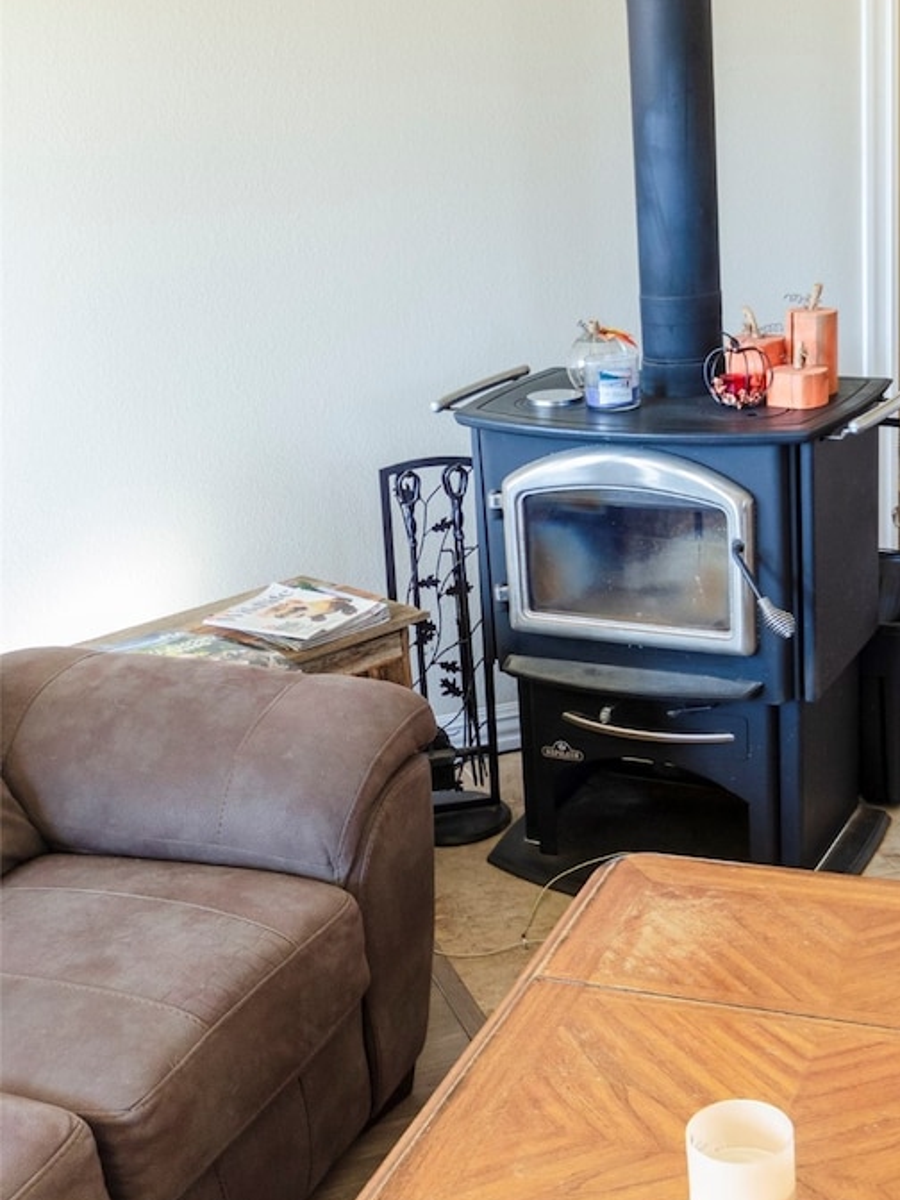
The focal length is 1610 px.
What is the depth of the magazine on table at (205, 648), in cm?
263.5
